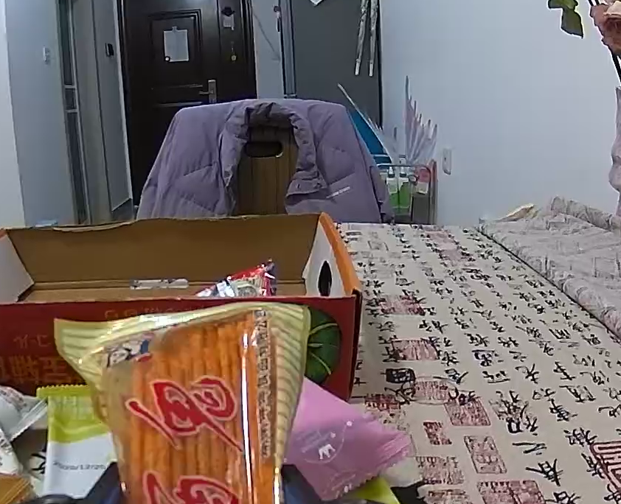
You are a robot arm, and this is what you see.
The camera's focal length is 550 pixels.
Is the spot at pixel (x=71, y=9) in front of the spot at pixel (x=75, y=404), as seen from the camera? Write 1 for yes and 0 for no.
0
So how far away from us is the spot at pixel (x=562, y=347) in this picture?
0.42 meters
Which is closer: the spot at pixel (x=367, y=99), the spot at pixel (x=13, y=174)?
The spot at pixel (x=13, y=174)
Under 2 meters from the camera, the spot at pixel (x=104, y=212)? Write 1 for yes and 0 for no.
0
